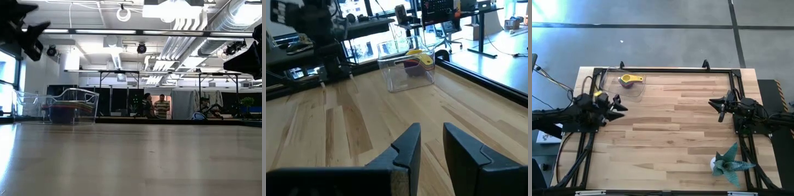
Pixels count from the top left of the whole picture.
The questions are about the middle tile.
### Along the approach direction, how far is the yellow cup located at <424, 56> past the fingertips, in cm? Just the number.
44.0

